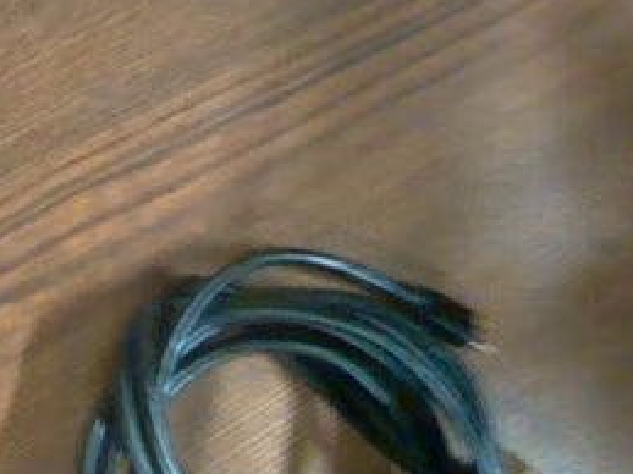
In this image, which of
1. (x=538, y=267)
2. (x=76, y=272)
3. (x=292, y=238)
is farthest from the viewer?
(x=538, y=267)

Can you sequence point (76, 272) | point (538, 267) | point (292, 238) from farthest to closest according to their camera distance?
point (538, 267) > point (292, 238) > point (76, 272)

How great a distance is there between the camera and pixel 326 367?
0.26 m

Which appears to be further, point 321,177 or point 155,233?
point 321,177

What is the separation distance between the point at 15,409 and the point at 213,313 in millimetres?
67

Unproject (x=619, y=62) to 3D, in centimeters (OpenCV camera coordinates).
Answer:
(11.1, -6.5, 33.0)

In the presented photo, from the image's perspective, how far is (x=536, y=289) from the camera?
0.29m

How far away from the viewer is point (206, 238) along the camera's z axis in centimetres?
26.0

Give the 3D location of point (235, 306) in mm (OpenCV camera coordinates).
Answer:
(-25, 22, 245)

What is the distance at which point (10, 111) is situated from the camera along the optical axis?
0.25 metres

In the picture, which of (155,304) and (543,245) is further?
(543,245)

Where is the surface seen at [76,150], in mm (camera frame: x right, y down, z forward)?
(-78, -29, 252)

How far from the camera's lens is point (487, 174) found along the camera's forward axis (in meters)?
0.30

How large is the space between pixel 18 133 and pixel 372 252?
12.5cm

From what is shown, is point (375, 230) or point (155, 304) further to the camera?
point (375, 230)

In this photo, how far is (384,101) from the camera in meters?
0.29

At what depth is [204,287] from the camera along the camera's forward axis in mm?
242

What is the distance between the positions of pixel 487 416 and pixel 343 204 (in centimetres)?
8.5

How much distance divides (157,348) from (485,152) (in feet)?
0.46

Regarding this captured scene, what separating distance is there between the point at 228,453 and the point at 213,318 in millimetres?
43

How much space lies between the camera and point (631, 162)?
321 millimetres

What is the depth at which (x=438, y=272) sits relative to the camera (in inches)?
11.20

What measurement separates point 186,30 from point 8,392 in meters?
0.14
